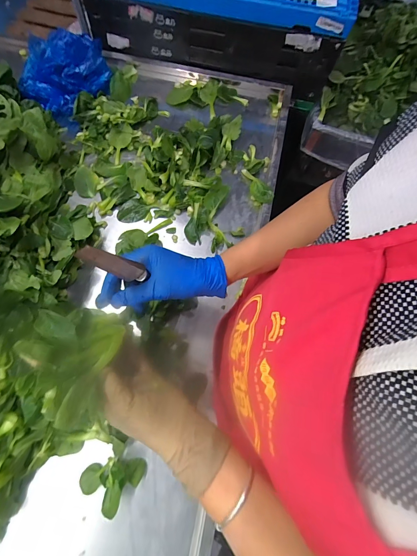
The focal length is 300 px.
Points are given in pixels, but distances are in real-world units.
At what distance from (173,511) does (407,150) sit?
0.557 meters

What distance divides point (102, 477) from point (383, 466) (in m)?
0.456

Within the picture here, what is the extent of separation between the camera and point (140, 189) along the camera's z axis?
0.607m

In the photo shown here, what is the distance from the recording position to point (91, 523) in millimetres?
496

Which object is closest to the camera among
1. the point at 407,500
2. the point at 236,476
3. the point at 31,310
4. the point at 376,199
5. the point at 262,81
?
the point at 407,500

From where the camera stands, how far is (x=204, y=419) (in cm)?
36.5

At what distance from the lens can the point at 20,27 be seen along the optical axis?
1362mm

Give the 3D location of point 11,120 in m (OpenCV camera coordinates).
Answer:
(-0.336, -0.270, 0.458)

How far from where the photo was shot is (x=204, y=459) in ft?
1.113

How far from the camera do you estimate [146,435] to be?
13.65 inches

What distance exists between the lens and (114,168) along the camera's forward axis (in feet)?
2.002

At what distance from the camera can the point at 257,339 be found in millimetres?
309

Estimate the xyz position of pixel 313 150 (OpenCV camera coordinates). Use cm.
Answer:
(26.3, -32.6, 73.4)

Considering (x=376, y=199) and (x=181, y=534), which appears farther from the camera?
(x=181, y=534)

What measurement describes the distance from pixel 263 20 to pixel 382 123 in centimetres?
37.1

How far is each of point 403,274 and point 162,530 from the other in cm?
51.4

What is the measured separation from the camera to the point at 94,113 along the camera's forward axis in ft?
2.046

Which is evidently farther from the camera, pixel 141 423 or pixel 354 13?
pixel 354 13

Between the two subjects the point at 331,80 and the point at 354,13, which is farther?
the point at 331,80

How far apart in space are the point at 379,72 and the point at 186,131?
1.610ft

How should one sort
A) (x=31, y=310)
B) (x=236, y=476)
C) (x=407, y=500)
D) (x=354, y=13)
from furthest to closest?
(x=354, y=13) → (x=31, y=310) → (x=236, y=476) → (x=407, y=500)

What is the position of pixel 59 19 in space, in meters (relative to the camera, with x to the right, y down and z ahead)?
(-0.793, -1.376, 1.378)

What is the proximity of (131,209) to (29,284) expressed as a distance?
25.6cm
